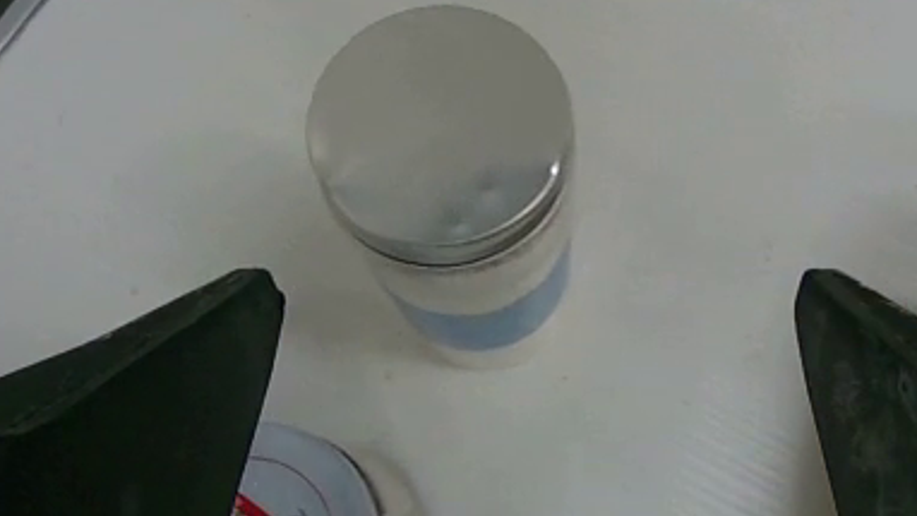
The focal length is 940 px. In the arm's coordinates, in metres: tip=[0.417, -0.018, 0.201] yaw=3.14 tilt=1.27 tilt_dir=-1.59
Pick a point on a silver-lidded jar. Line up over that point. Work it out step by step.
Silver-lidded jar: pixel (440, 114)
Where the gripper would land: (521, 441)
Gap right in the image ≈ -0.019 m
Gap up in the image ≈ 0.049 m
Image right, in the arm's axes = (cos(yaw), sin(yaw)) = (cos(3.14), sin(3.14)) = (-1.000, 0.002)
Image up, in the arm's axes = (-sin(yaw), cos(yaw)) = (-0.002, -1.000)
Move = gap right × image right + gap up × image up = -0.019 × (-1.000, 0.002) + 0.049 × (-0.002, -1.000) = (0.019, -0.049) m
Goal = tip + move = (0.417, -0.018) + (0.019, -0.049) = (0.436, -0.067) m
Distance to move = √(0.019² + (-0.049)²) = 0.053 m
Lined up to begin with (within 0.02 m)? 0.053 ≥ 0.02, so no
